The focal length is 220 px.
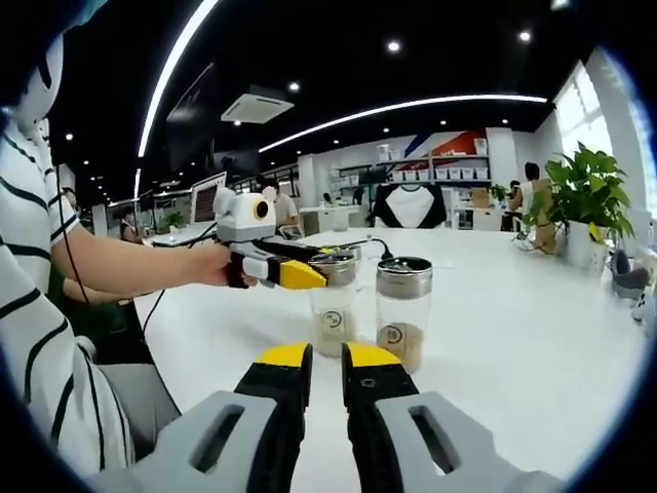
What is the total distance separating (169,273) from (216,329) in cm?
13.5

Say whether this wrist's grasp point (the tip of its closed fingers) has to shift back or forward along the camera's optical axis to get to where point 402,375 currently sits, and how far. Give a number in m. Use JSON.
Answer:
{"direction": "back", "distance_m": 0.054}

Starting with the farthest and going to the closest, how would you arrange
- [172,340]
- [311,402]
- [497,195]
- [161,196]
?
1. [161,196]
2. [497,195]
3. [172,340]
4. [311,402]

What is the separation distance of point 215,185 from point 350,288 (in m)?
0.870

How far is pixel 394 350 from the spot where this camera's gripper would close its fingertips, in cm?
9.2

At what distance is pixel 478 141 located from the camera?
11.430 ft

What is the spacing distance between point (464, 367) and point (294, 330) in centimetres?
24.3

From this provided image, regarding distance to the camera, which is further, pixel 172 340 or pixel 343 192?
pixel 343 192

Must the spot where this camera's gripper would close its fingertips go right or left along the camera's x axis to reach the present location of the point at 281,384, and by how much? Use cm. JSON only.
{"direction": "left", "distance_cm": 2.8}

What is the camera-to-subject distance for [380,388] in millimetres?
67

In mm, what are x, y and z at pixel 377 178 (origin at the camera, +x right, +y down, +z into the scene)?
(958, -1279, 3848)

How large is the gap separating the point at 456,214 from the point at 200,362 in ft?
9.109

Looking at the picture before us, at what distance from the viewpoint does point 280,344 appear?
0.900 feet

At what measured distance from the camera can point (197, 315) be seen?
14.02 inches

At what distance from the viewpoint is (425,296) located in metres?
0.177

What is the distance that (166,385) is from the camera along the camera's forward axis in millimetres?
169

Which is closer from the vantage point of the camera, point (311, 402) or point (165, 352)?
point (311, 402)

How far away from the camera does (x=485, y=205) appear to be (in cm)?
224.5

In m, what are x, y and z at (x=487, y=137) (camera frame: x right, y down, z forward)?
(3.573, -2.427, 3.354)

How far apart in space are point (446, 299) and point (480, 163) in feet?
16.124

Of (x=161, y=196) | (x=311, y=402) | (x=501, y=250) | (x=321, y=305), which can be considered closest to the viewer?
(x=311, y=402)

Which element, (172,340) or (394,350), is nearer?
(394,350)

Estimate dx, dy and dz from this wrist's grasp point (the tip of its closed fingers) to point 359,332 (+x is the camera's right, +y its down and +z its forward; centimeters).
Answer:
(3.6, 6.7, 16.1)

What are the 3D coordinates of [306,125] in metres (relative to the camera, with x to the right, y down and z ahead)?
(-0.424, -2.590, 4.133)

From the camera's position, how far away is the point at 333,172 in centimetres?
554.7

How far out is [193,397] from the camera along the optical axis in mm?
162

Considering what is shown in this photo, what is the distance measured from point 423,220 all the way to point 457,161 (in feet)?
12.958
